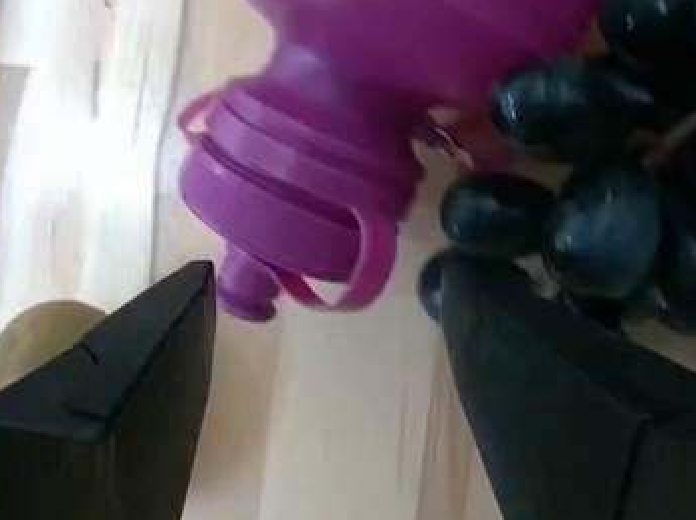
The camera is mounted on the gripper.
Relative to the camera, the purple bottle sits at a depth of 0.10 m.
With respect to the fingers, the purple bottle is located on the right.
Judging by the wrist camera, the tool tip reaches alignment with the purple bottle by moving up.
